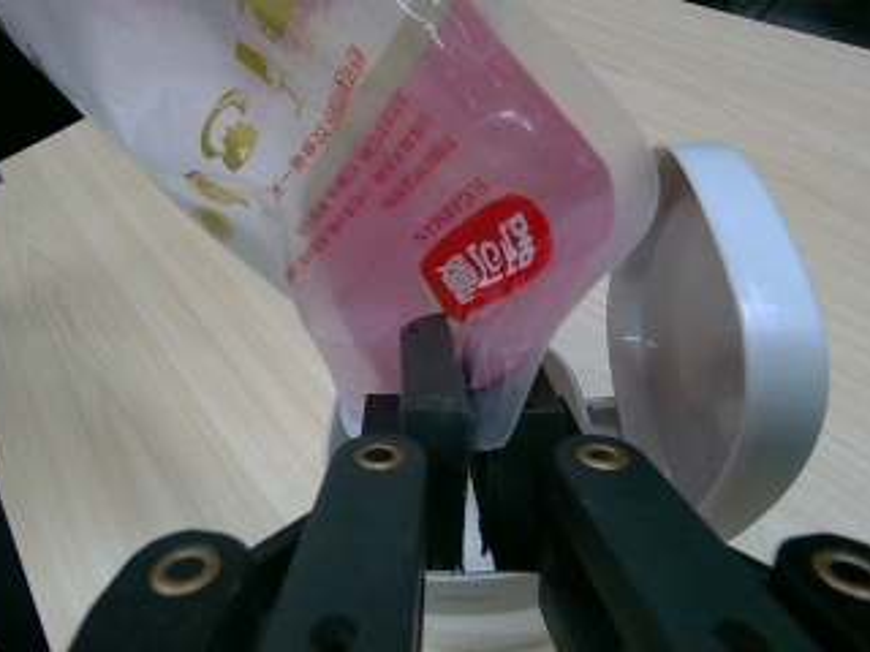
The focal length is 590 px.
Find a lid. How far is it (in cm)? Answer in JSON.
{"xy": [689, 392], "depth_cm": 14.2}
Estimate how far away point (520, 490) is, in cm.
8.1
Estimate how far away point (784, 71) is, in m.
0.408
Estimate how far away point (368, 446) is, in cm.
7.3
